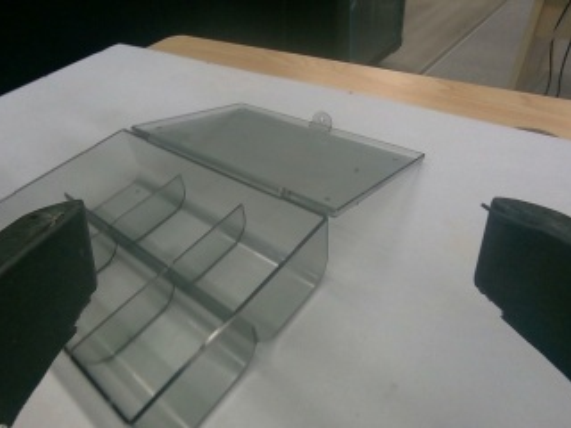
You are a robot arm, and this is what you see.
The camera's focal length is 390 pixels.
Identify whichever of point (477, 337) and point (393, 254) lies farther from the camera.
point (393, 254)
What's the depth of point (232, 386) in this frame?
approximately 7.1 in
What's the range from the camera to point (293, 213)?
approximately 8.2 in
From this vantage point, how far off is point (184, 411)?
approximately 6.0 in
